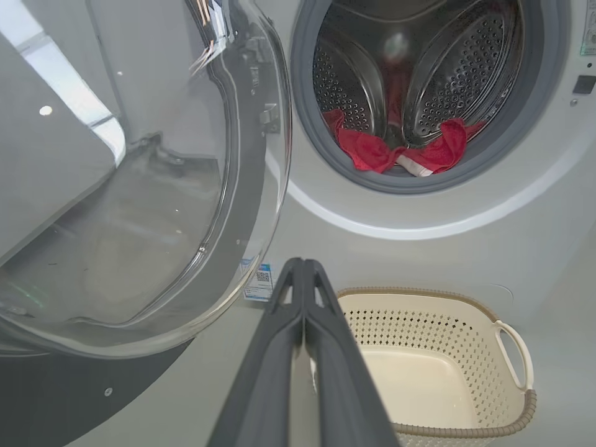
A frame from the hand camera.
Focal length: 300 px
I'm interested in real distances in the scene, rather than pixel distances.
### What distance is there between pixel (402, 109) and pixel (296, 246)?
Just about 444 mm.

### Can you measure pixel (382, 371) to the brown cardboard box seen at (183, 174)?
I can't see the brown cardboard box here.

